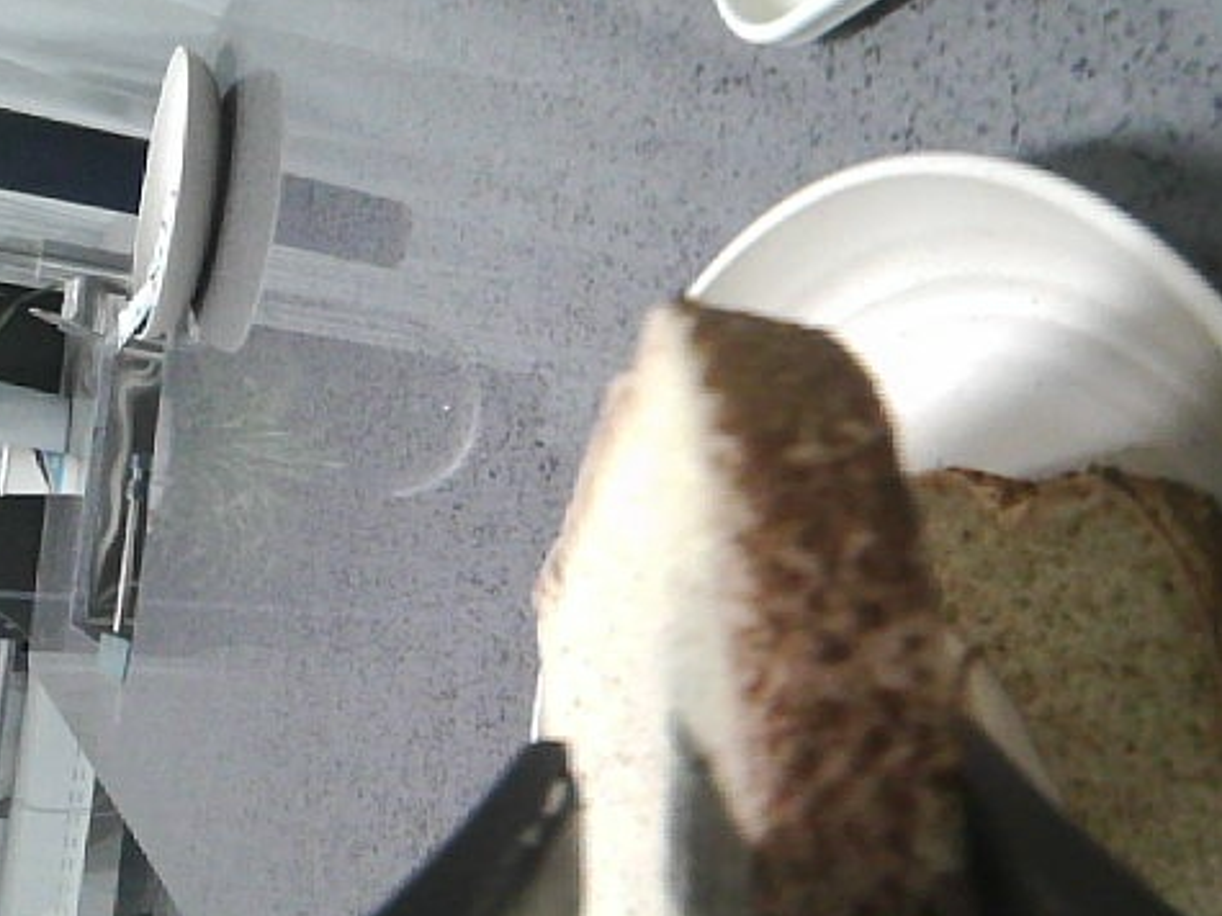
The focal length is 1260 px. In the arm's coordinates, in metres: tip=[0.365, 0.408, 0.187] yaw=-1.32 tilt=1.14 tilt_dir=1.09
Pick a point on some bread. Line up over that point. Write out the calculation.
Bread: pixel (1120, 605)
Spot straight below the gripper: (765, 827)
Offset right in the image ≈ 0.002 m
Offset up in the image ≈ 0.024 m
Image right, in the arm's axes = (cos(yaw), sin(yaw)) = (cos(-1.32), sin(-1.32)) = (0.248, -0.969)
Image up, in the arm's axes = (-sin(yaw), cos(yaw)) = (0.969, 0.248)
Move = offset right · image right + offset up · image up = 0.002 · (0.248, -0.969) + 0.024 · (0.969, 0.248) = (0.024, 0.004) m
Goal = tip + move = (0.365, 0.408) + (0.024, 0.004) = (0.389, 0.412) m
Distance to move = √(0.024² + 0.004²) = 0.024 m
Lined up before the move (within 0.02 m)? 0.024 ≥ 0.02, so no
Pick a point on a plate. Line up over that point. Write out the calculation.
Plate: pixel (1035, 340)
Spot straight below the gripper: (765, 827)
Offset right in the image ≈ -0.017 m, after correcting for the viewing angle (in raw pixels, the point is right of the landing spot)
Offset up in the image ≈ 0.066 m
Image right, in the arm's axes = (cos(yaw), sin(yaw)) = (cos(-1.32), sin(-1.32)) = (0.248, -0.969)
Image up, in the arm's axes = (-sin(yaw), cos(yaw)) = (0.969, 0.248)
Move = offset right · image right + offset up · image up = -0.017 · (0.248, -0.969) + 0.066 · (0.969, 0.248) = (0.060, 0.033) m
Goal = tip + move = (0.365, 0.408) + (0.060, 0.033) = (0.425, 0.441) m
Distance to move = √(0.060² + 0.033²) = 0.068 m
Lined up before the move (within 0.02 m)? 0.068 ≥ 0.02, so no
